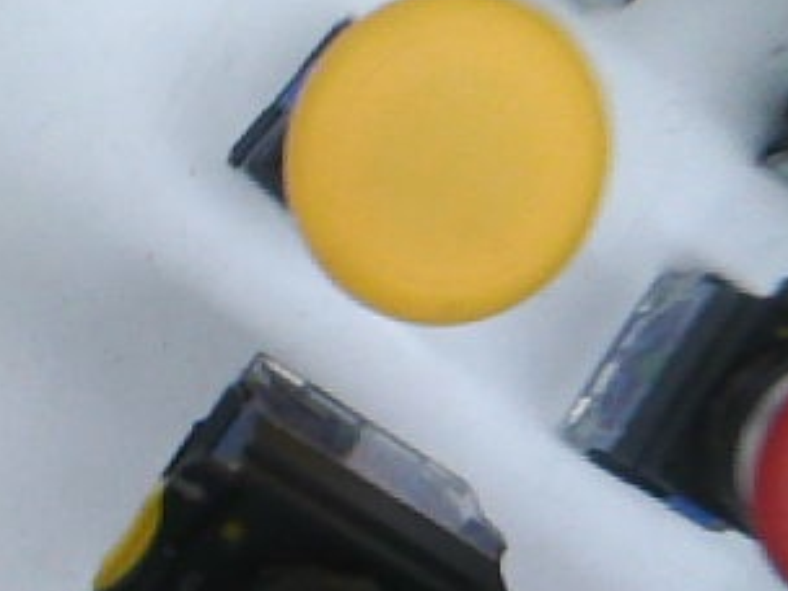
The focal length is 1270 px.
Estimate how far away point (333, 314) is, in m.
0.23
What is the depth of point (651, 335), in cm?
21.5
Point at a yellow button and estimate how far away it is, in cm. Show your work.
Pixel: (444, 162)
Edge pixels: (302, 229), (594, 83)
Size in pixels = √((594 − 302)² + (229 − 83)²) = 326 px
Real size ≈ 3.7 cm
Distance from the camera = focal length × real size / size in pixels = 1270 × 3.7 / 326 = 14.4 cm
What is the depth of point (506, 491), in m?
0.23
